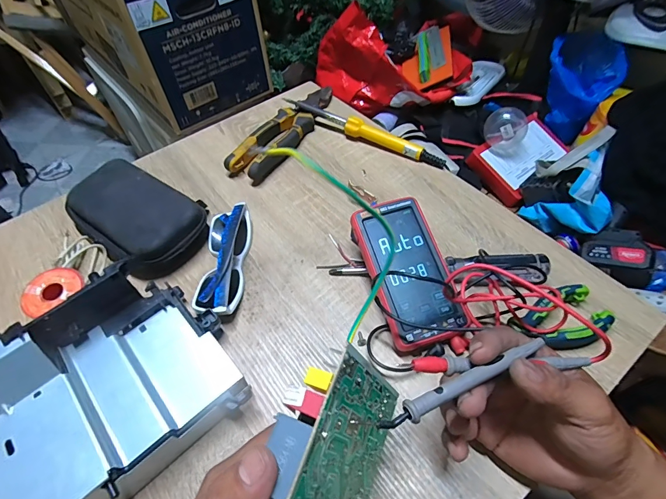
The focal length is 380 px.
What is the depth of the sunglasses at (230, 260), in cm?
41.6
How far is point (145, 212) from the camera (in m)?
0.427
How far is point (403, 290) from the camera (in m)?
0.368
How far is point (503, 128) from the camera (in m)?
0.865
